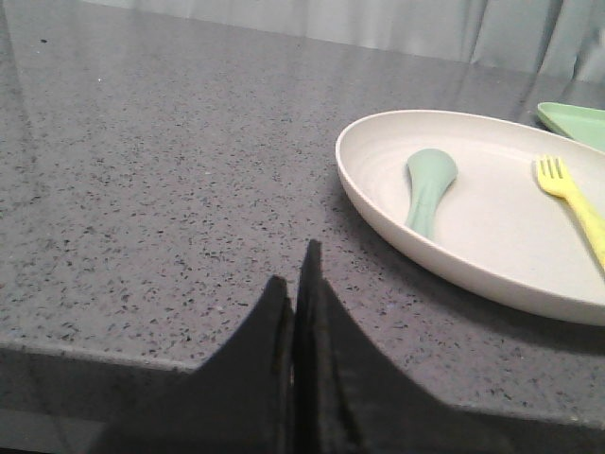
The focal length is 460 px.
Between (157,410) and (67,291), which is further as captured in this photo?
(67,291)

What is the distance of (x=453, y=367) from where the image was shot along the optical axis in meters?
0.19

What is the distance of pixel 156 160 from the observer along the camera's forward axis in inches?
11.97

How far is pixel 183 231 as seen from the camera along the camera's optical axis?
241 mm

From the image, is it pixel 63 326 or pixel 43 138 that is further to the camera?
pixel 43 138

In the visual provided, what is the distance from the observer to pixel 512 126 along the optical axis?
1.217ft

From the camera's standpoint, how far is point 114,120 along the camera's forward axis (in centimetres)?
35.0

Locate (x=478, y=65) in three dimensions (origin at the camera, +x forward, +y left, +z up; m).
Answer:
(0.715, -0.269, 0.215)

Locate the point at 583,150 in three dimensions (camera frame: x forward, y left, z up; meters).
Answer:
(0.350, -0.210, 0.041)

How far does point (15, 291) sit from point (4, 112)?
7.97 inches

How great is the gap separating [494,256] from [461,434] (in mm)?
216

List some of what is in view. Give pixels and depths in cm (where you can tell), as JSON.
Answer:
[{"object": "plate", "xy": [453, 246]}, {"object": "fork", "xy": [571, 200], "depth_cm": 31.1}]

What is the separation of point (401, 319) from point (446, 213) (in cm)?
10.9

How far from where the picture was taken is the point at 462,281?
20.7cm

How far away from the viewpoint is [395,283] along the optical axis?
0.23m

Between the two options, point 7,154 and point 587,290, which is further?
point 7,154

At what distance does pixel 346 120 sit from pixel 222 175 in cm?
16.3

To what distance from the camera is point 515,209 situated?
0.31 meters
